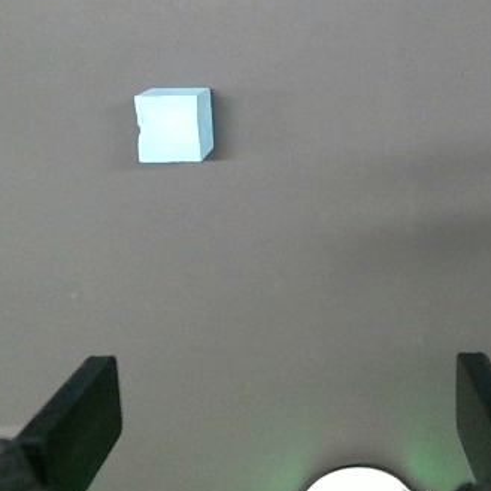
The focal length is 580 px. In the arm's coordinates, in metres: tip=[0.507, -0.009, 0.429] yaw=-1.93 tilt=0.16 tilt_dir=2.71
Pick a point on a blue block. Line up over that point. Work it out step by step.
Blue block: at (175, 115)
Spot straight below the gripper: (321, 128)
Offset right in the picture ~ -0.129 m
Offset up in the picture ~ 0.025 m
Picture right, in the arm's axes = (cos(yaw), sin(yaw)) = (cos(-1.93), sin(-1.93)) = (-0.352, -0.936)
Picture up, in the arm's axes = (-sin(yaw), cos(yaw)) = (0.936, -0.352)
Move = offset right * picture right + offset up * picture up = -0.129 * (-0.352, -0.936) + 0.025 * (0.936, -0.352) = (0.069, 0.112) m
Target = tip + move = (0.507, -0.009) + (0.069, 0.112) = (0.576, 0.103) m
Distance to move = sqrt(0.069**2 + 0.112**2) = 0.132 m
Lined up before moving (within 0.02 m)? 0.132 >= 0.02, so no
